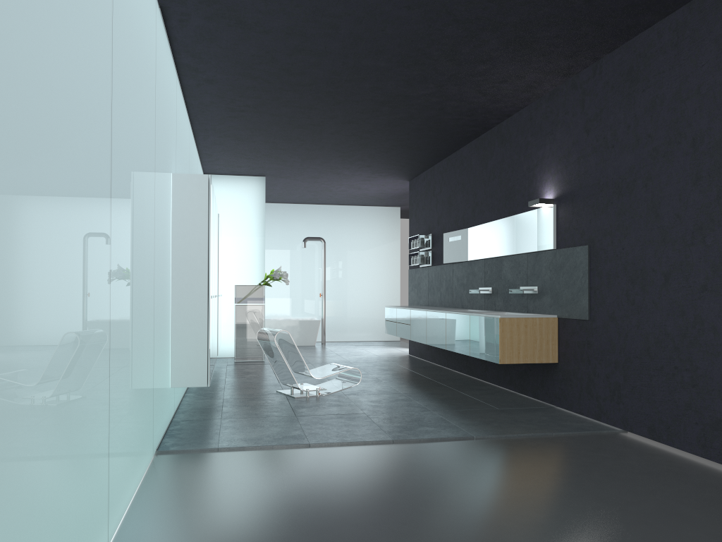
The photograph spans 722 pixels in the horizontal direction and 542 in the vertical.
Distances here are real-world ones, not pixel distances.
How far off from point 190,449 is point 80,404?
2.81 metres

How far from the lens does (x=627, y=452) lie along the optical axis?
17.5ft

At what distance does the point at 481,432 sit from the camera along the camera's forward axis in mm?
6000

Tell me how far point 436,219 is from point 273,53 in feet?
19.6

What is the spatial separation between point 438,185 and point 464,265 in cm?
206

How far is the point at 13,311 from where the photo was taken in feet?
6.12

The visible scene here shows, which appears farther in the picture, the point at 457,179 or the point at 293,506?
the point at 457,179

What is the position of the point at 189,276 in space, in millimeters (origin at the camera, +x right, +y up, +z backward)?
(-1781, 79, -6486)

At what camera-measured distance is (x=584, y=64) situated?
669 centimetres

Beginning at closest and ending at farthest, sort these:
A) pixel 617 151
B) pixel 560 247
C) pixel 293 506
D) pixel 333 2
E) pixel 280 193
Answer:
pixel 293 506
pixel 333 2
pixel 617 151
pixel 560 247
pixel 280 193

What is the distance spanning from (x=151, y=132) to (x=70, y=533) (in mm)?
3294

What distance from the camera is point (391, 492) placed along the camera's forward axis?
426 centimetres

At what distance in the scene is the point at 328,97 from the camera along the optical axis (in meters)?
7.82

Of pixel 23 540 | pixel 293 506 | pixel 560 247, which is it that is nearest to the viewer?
pixel 23 540

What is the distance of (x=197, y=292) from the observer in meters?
6.50

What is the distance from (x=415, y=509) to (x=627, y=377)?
313 cm

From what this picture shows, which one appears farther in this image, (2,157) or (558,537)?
(558,537)

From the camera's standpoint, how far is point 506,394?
27.1 ft

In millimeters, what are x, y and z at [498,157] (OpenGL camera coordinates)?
(1993, 1844, -9039)

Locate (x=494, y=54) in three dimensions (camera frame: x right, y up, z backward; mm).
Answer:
(1372, 2358, -6417)

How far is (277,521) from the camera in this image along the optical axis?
372 centimetres

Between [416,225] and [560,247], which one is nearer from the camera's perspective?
[560,247]

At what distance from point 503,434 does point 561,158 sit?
3.35m
